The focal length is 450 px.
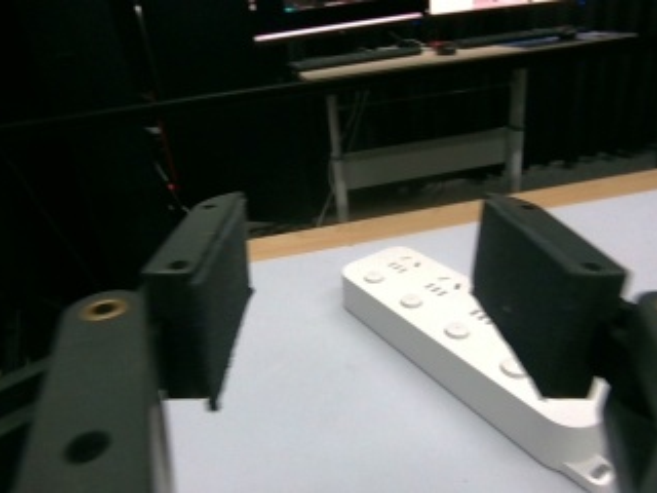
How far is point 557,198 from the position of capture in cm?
55.3

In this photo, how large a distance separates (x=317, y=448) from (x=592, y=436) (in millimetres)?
138

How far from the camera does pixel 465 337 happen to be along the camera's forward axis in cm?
27.0

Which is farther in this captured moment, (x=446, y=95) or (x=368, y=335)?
(x=446, y=95)

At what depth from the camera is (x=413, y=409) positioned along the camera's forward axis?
26.3cm

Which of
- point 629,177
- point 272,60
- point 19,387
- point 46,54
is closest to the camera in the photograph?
point 19,387

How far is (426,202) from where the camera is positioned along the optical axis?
2330mm

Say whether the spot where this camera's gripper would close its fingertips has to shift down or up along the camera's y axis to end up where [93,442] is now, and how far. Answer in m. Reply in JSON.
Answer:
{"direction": "down", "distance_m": 0.021}

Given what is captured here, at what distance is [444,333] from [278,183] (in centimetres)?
202.0

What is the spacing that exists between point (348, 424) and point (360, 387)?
0.100 ft

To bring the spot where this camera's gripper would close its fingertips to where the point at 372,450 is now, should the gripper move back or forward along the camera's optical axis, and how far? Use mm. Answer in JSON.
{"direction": "forward", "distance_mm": 130}

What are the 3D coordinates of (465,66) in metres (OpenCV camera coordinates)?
(0.376, -0.495, 1.223)

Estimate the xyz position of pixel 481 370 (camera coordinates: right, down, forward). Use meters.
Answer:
(0.084, 0.068, 0.244)

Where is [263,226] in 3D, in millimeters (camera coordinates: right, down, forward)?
(-336, -101, 2324)

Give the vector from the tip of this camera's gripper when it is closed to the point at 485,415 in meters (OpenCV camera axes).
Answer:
(0.078, 0.093, 0.137)

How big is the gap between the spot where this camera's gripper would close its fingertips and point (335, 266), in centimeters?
32.1

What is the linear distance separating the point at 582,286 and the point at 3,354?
152.6cm

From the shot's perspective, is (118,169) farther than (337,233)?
Yes

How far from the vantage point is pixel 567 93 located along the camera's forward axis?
2.683 metres

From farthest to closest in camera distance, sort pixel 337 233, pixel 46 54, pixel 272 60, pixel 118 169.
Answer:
pixel 272 60 > pixel 118 169 > pixel 46 54 > pixel 337 233

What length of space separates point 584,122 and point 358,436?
3.052 m

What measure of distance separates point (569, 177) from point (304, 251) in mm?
2558

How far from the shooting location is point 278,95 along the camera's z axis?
3.795 ft

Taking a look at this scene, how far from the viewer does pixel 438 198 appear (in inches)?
93.39

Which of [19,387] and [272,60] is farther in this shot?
[272,60]

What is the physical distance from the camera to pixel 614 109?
273.5 centimetres

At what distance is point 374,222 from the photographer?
559mm
